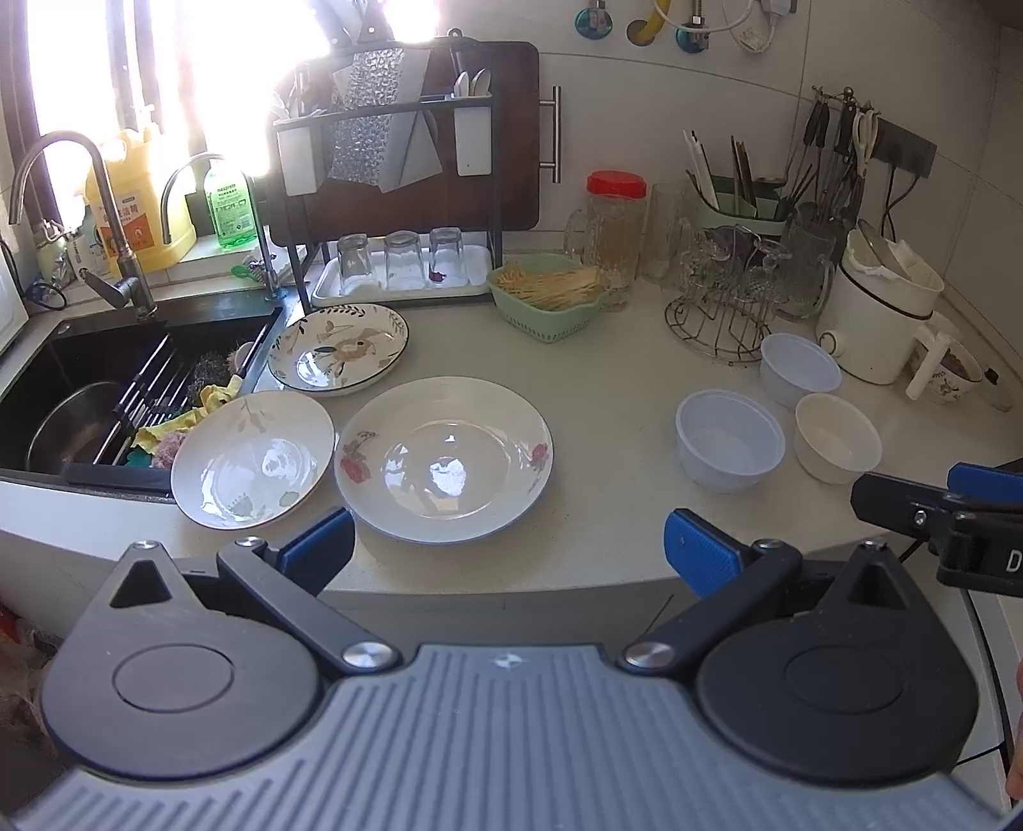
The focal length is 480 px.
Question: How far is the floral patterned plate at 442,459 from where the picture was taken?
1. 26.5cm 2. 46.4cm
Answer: 2.

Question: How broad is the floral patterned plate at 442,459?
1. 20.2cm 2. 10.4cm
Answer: 1.

